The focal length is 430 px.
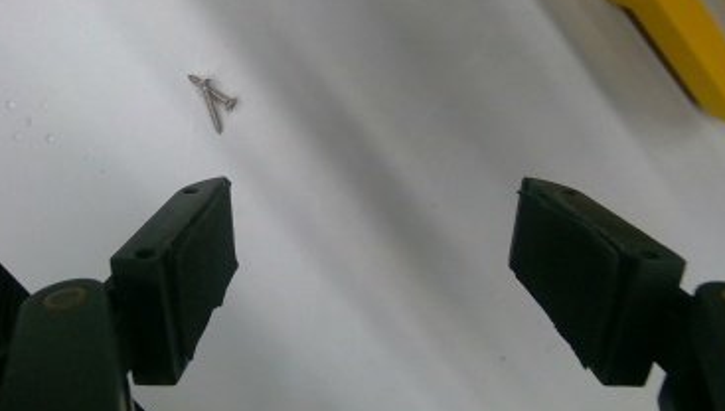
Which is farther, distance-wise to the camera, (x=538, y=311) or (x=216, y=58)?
(x=538, y=311)

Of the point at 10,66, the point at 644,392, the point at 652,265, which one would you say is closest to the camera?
the point at 652,265

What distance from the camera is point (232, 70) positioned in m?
0.19

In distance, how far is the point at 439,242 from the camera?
208 millimetres

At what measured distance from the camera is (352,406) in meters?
0.22

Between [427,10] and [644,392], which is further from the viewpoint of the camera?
[644,392]

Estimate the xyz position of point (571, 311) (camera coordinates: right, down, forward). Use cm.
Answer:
(3.9, 2.0, 8.3)

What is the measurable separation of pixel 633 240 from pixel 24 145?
0.758ft

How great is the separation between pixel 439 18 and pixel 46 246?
0.690 ft

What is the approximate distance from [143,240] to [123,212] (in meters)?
0.14

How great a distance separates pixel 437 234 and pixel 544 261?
0.12 m

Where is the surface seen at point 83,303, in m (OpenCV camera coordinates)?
(-0.042, 0.015, 0.063)

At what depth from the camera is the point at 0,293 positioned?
0.27 meters

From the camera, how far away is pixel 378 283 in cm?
20.9

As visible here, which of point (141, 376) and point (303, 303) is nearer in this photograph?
point (141, 376)

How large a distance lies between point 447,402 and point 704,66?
0.19 meters

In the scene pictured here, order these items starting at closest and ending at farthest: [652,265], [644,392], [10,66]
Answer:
[652,265]
[10,66]
[644,392]

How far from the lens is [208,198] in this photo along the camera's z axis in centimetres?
8.9

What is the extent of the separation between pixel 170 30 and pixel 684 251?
10.45 inches

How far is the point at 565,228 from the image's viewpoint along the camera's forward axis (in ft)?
0.28

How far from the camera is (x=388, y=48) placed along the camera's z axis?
19.5 cm

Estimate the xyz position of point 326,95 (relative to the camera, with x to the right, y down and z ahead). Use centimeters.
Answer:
(-1.6, -5.0, 19.5)

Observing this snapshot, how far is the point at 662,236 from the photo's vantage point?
0.22 metres
